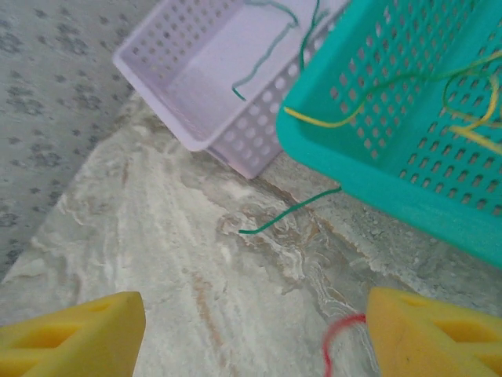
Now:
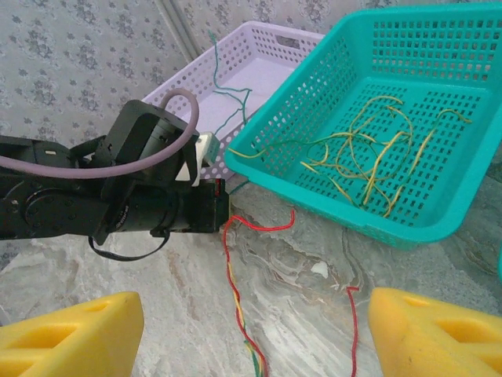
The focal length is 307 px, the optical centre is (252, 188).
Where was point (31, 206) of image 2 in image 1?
moved
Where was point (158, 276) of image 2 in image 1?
[182, 320]
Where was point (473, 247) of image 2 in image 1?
out of view
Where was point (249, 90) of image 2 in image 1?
out of view
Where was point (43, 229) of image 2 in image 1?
moved
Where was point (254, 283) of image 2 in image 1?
[345, 360]
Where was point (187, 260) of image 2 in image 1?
[224, 296]
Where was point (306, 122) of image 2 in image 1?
[433, 32]
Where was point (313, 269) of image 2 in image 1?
hidden
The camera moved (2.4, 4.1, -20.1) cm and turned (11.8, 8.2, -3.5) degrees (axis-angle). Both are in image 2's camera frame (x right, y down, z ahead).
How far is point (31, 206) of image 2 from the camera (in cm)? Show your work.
Same point in image 1: it moved, so can't triangulate
Depth by eye: about 21.8 cm
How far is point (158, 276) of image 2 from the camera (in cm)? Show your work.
Same point in image 1: (182, 320)
Lens distortion: small
Corrected for the turn = (182, 320) rotated by (-11.8, -8.2, 3.5) degrees = (110, 406)
Disparity in y = 406 - 276 = 130 px
Pixels from centre = 406 - 188 = 218 px
Depth = (focal length * move down - pixels from centre * move ahead) / disparity = (307 * 4.1 - 218 * (-20.1)) / 130 = (1258.7 - (-4381.8)) / 130 = 5640.5 / 130 = 43.4 cm
